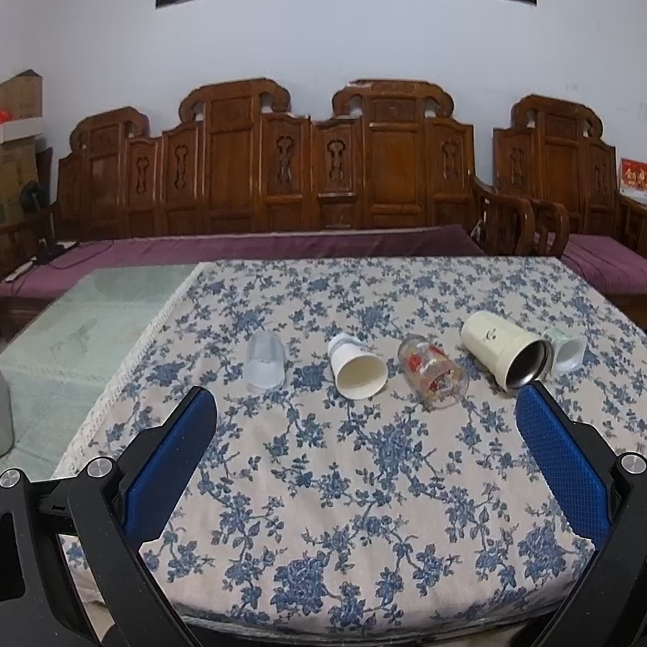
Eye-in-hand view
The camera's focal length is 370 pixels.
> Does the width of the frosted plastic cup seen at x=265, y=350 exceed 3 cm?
Yep.
